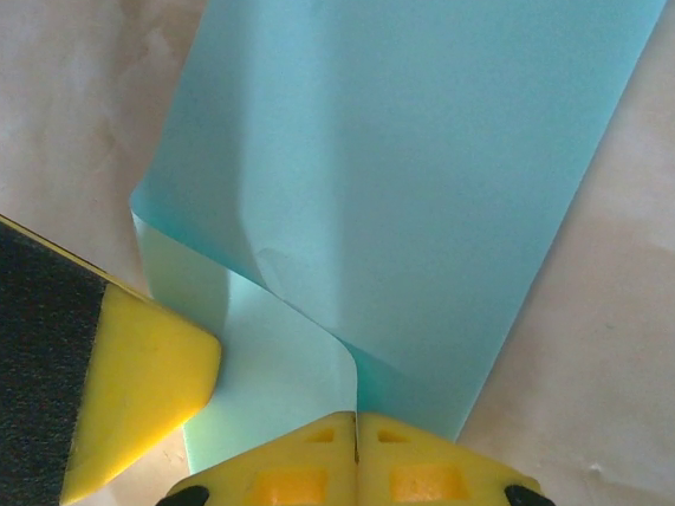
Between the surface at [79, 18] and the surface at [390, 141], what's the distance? 10.8 centimetres
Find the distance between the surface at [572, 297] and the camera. 7.9 centimetres
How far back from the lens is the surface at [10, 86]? 15.3 centimetres
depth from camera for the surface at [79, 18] 14.0 centimetres
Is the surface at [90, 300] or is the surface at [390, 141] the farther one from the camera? the surface at [390, 141]
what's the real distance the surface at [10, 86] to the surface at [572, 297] 17.5 centimetres
